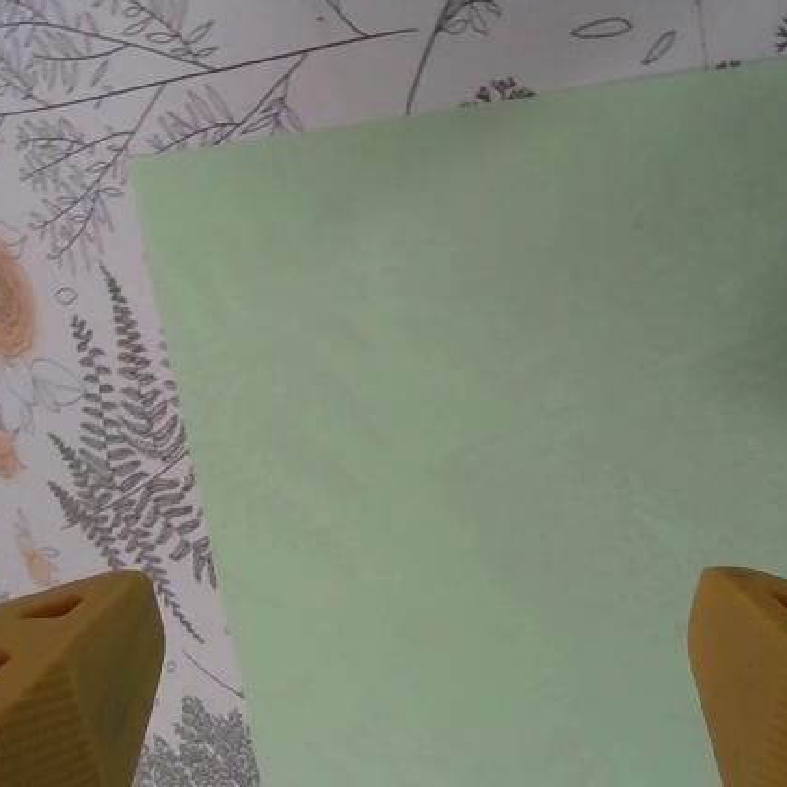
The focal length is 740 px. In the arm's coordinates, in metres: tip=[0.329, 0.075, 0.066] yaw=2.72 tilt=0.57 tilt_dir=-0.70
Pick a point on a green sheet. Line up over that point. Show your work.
Green sheet: pixel (521, 363)
Spot straight below the gripper: (575, 450)
Offset right in the image ≈ -0.011 m
Offset up in the image ≈ 0.015 m
Image right, in the arm's axes = (cos(yaw), sin(yaw)) = (cos(2.72), sin(2.72)) = (-0.912, 0.409)
Image up, in the arm's axes = (-sin(yaw), cos(yaw)) = (-0.409, -0.912)
Move = offset right × image right + offset up × image up = -0.011 × (-0.912, 0.409) + 0.015 × (-0.409, -0.912) = (0.004, -0.018) m
Goal = tip + move = (0.329, 0.075) + (0.004, -0.018) = (0.333, 0.057) m
Length of the move = √(0.004² + (-0.018)²) = 0.018 m
Already lined up (within 0.02 m)? 0.018 < 0.02, so yes
